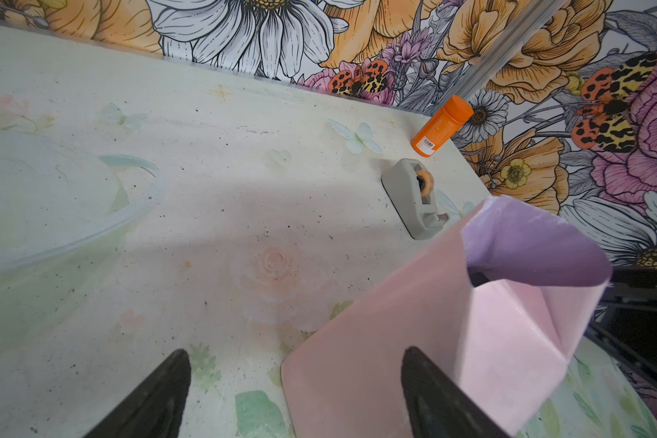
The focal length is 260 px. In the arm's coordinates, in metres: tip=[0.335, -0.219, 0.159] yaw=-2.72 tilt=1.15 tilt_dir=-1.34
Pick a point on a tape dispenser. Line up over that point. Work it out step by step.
Tape dispenser: at (413, 197)
Going straight down, the gripper lands at: (225, 399)
Error right in the picture ≈ 0.239 m
Error up in the picture ≈ 0.241 m
Picture right, in the arm's axes = (cos(yaw), sin(yaw)) = (cos(-2.72), sin(-2.72)) = (-0.912, -0.409)
Picture up, in the arm's axes = (-sin(yaw), cos(yaw)) = (0.409, -0.912)
Move = error right × picture right + error up × picture up = 0.239 × (-0.912, -0.409) + 0.241 × (0.409, -0.912) = (-0.119, -0.318) m
Goal = tip + move = (0.335, -0.219) + (-0.119, -0.318) = (0.216, -0.537) m
Distance to move = √((-0.119)² + (-0.318)²) = 0.340 m
Lined up to begin with (within 0.02 m)? 0.340 ≥ 0.02, so no
